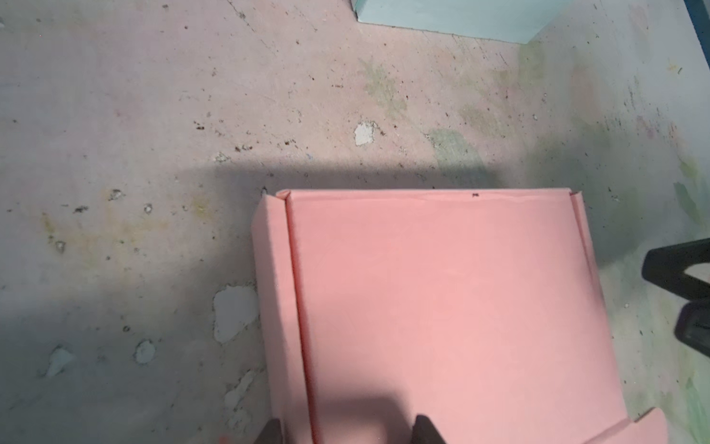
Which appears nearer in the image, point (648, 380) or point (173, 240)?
point (173, 240)

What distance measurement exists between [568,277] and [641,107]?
28.0 cm

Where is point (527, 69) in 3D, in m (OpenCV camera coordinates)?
(0.127, -0.104, 0.250)

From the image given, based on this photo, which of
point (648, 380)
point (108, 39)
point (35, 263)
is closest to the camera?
point (35, 263)

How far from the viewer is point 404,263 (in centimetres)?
11.0

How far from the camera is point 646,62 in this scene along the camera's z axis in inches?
13.88

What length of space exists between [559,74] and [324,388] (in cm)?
29.3

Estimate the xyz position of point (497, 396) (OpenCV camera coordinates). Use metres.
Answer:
(0.052, 0.060, 0.115)

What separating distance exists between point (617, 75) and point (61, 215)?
16.60 inches

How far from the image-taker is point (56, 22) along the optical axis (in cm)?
12.0

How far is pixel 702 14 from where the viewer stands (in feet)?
1.600

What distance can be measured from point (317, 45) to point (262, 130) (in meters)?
0.057

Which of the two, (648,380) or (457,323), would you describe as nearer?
(457,323)

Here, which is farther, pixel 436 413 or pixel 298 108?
pixel 298 108

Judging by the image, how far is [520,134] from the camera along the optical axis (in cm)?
23.0

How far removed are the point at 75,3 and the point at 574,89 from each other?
1.060 ft

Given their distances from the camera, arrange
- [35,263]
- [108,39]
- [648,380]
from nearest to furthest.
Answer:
[35,263] < [108,39] < [648,380]

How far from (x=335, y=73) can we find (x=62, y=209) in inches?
5.04

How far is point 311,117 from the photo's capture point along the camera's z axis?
0.518 ft

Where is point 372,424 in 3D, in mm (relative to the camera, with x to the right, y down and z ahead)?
(5, 56, 91)

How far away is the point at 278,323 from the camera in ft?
0.297

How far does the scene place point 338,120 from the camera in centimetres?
16.5

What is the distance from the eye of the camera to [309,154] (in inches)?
6.02
